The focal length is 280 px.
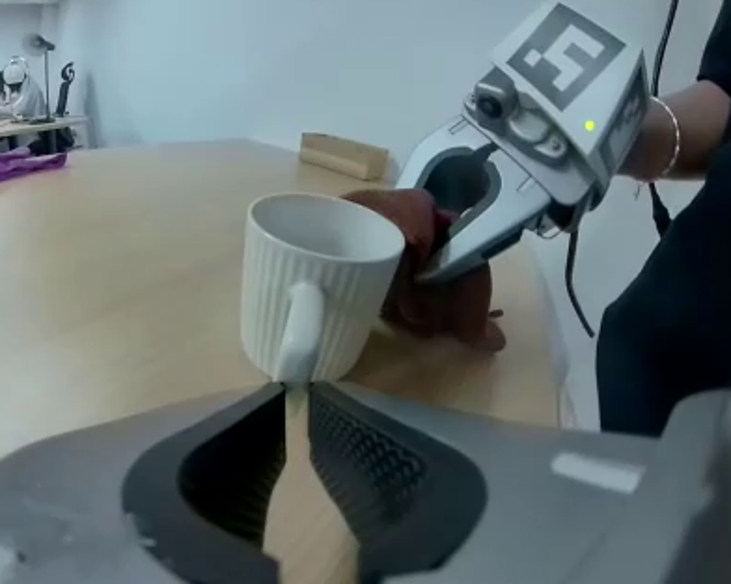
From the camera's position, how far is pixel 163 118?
1.052 meters

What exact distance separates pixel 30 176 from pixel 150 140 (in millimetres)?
1331

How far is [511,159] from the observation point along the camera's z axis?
0.164m

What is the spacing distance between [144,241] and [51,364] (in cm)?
16.9

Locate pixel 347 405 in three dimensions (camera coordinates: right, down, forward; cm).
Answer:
(-0.5, 3.9, 9.8)

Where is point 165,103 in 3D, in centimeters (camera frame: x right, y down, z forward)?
(-101.8, -98.6, 100.5)

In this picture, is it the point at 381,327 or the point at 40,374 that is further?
the point at 381,327

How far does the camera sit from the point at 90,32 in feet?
3.145

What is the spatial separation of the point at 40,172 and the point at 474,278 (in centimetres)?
70.5

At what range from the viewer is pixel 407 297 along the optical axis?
0.200 meters

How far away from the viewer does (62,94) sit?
1.166 m

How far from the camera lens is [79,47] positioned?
1080mm

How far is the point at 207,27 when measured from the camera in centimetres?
72.6

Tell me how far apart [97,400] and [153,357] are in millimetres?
44

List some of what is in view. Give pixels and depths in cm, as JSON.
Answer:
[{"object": "small wooden block", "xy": [345, 155], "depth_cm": 68.4}, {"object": "bunched brown cloth", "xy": [441, 278], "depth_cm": 18.9}, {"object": "white ribbed mug", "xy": [317, 286], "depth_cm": 13.2}]

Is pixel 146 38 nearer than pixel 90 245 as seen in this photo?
No

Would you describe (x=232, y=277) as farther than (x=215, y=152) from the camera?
No

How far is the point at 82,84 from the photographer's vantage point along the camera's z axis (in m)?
1.263
